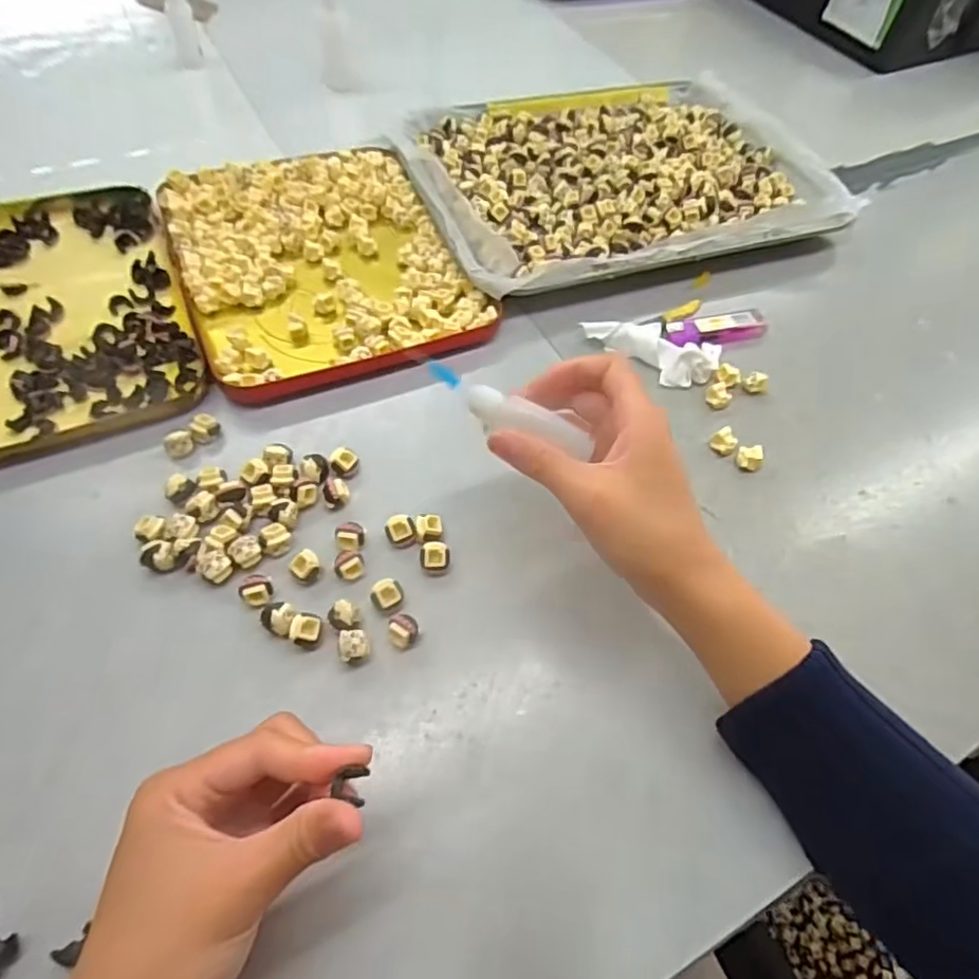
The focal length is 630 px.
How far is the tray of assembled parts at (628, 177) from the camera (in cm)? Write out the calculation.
Endpoints: (433, 221), (819, 158)
Real size ≈ 34.1 cm
Size in pixels = √((819 - 433)² + (221 - 158)²) = 391 px
Depth = focal length × real size / size in pixels = 630 × 34.1 / 391 = 54.9 cm
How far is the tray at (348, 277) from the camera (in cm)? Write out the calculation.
Endpoints: (214, 377), (497, 301)
Real size ≈ 21.8 cm
Size in pixels = √((497 - 214)² + (377 - 301)²) = 293 px
Depth = focal length × real size / size in pixels = 630 × 21.8 / 293 = 46.9 cm
